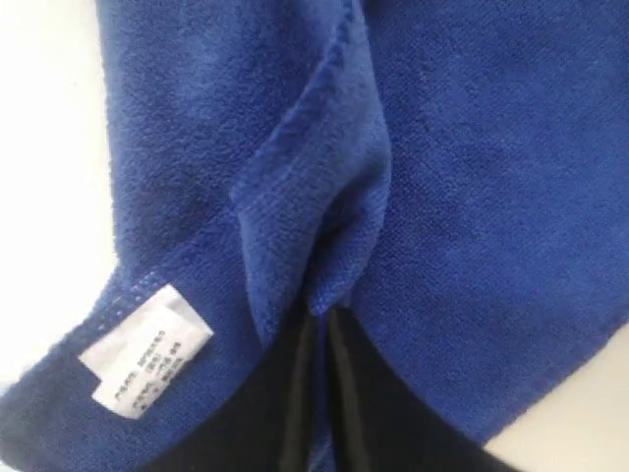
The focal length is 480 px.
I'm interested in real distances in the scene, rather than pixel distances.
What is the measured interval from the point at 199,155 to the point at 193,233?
20 millimetres

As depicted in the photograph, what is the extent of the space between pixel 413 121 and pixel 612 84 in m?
0.06

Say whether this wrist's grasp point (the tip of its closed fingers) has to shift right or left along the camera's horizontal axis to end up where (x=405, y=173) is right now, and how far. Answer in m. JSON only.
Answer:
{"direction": "right", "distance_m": 0.023}

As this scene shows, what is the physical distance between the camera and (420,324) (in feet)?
0.43

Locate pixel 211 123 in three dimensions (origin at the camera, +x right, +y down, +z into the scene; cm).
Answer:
(-2.6, -2.3, 12.2)

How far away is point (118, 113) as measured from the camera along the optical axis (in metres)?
0.12

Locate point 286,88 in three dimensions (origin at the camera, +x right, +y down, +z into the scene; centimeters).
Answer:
(-0.7, -3.2, 12.4)

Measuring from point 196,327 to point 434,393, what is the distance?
0.07 m

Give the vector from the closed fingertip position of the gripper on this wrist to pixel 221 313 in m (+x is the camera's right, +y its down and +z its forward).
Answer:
(-0.026, -0.006, 0.008)

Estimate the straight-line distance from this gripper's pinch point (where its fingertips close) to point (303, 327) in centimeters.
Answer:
1.9

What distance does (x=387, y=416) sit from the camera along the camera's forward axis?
0.236 feet

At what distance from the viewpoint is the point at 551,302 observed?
13.4 cm

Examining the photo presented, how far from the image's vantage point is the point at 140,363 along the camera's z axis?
0.415ft

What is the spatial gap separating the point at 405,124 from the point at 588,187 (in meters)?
0.05

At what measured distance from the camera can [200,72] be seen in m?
0.12

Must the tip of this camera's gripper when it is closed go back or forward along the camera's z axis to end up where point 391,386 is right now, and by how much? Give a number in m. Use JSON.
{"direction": "back", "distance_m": 0.039}

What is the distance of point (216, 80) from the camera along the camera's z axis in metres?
0.12

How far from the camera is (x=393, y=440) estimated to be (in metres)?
0.07

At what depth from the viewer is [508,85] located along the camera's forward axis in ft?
0.43

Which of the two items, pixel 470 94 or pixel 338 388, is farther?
pixel 470 94

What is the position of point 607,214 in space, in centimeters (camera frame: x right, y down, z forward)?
(8.2, 0.0, 13.6)

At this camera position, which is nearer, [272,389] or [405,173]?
[272,389]

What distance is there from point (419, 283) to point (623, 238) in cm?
5.9

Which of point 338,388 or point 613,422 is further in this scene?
point 613,422

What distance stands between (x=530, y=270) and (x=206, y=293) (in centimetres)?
8.8
